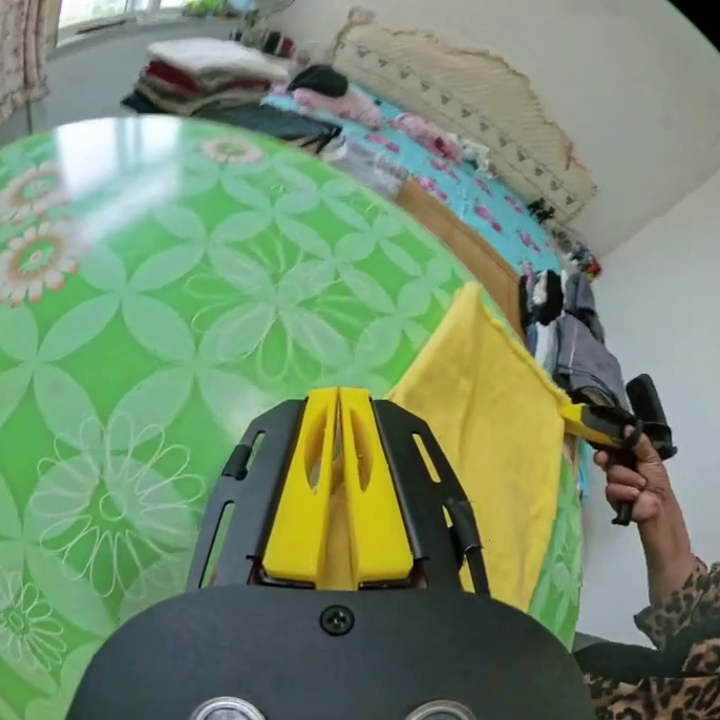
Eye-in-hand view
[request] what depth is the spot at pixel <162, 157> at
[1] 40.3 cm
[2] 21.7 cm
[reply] 2
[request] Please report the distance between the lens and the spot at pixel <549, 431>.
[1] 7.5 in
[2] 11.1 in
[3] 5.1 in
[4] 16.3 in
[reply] 2
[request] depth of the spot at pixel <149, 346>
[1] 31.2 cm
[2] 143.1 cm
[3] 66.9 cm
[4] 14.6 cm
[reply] 4
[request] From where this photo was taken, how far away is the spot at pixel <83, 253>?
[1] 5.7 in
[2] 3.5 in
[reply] 1
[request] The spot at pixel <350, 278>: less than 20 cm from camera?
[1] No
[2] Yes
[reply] 1
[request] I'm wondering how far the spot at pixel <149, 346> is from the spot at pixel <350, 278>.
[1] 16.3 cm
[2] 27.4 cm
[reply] 1
